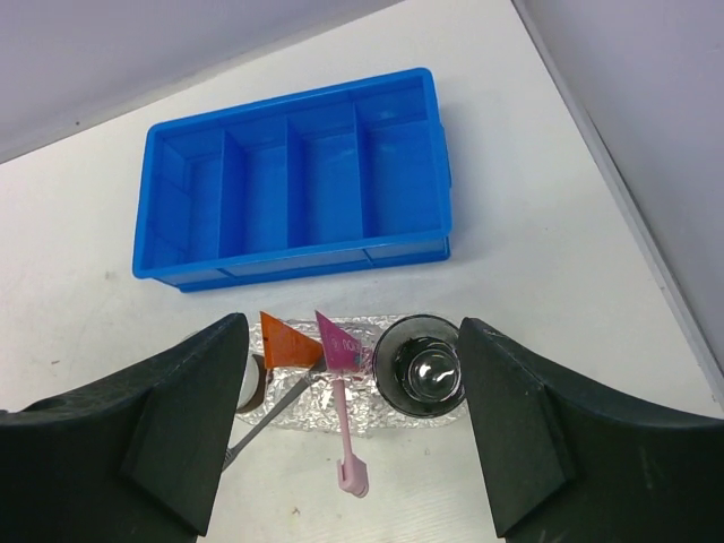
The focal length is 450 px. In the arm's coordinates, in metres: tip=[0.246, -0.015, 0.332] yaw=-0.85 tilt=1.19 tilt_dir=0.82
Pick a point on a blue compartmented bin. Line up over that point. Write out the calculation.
Blue compartmented bin: at (318, 181)
Going straight down, the gripper lands at: (428, 382)
Error right in the image ≈ -0.128 m
Error up in the image ≈ 0.247 m
Image right, in the arm's axes = (cos(yaw), sin(yaw)) = (cos(-0.85), sin(-0.85)) = (0.660, -0.751)
Image up, in the arm's axes = (-sin(yaw), cos(yaw)) = (0.751, 0.660)
Move = error right × image right + error up × image up = -0.128 × (0.660, -0.751) + 0.247 × (0.751, 0.660) = (0.101, 0.259) m
Goal = tip + move = (0.246, -0.015) + (0.101, 0.259) = (0.347, 0.244) m
Distance to move = √(0.101² + 0.259²) = 0.278 m
Lined up before moving (within 0.02 m)? 0.278 ≥ 0.02, so no
